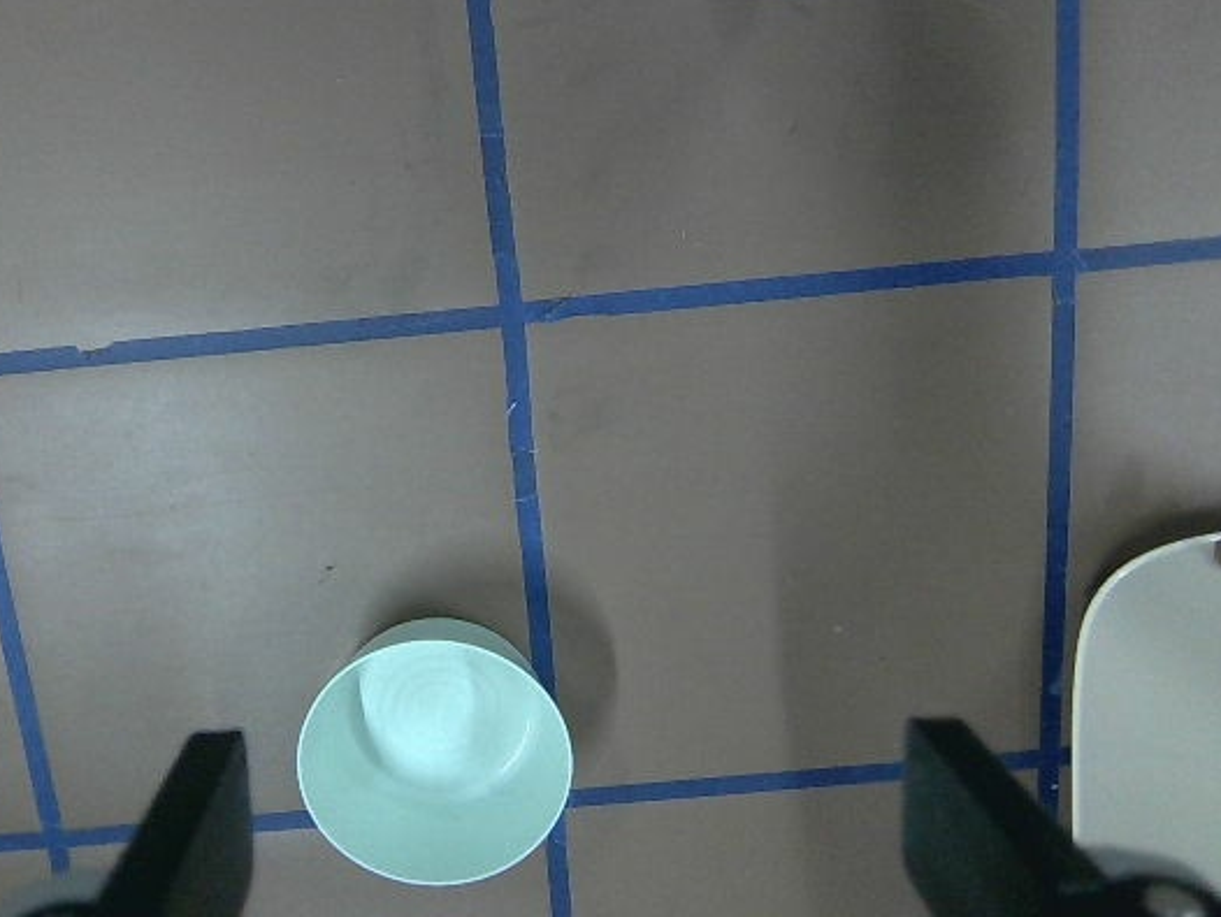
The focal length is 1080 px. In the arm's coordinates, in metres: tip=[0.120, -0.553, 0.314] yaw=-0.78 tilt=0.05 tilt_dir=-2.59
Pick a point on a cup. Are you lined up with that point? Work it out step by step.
Cup: pixel (435, 753)
Going straight down, the gripper lands at: (527, 378)
Offset right in the image ≈ -0.046 m
Offset up in the image ≈ -0.179 m
Image right, in the arm's axes = (cos(yaw), sin(yaw)) = (cos(-0.78), sin(-0.78)) = (0.711, -0.703)
Image up, in the arm's axes = (-sin(yaw), cos(yaw)) = (0.703, 0.711)
Move = offset right * image right + offset up * image up = -0.046 * (0.711, -0.703) + (-0.179) * (0.703, 0.711) = (-0.159, -0.095) m
Goal = tip + move = (0.120, -0.553) + (-0.159, -0.095) = (-0.039, -0.648) m
Distance to move = sqrt((-0.159)^2 + (-0.095)^2) = 0.185 m
Lined up (within 0.02 m)? 0.185 >= 0.02, so no
